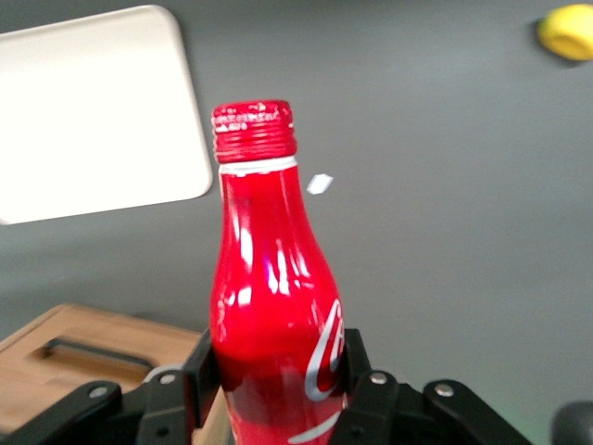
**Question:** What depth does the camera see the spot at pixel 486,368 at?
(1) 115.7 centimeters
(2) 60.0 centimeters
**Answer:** (2)

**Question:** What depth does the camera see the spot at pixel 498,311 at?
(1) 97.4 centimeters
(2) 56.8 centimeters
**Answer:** (2)

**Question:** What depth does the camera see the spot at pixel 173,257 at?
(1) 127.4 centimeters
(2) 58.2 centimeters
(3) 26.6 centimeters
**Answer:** (2)

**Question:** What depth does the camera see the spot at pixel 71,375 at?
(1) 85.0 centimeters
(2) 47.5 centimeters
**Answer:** (2)

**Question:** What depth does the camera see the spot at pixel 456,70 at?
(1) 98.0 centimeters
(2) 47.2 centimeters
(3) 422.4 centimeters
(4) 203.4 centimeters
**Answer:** (2)

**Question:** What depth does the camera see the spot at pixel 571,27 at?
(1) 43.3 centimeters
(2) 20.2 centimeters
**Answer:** (1)

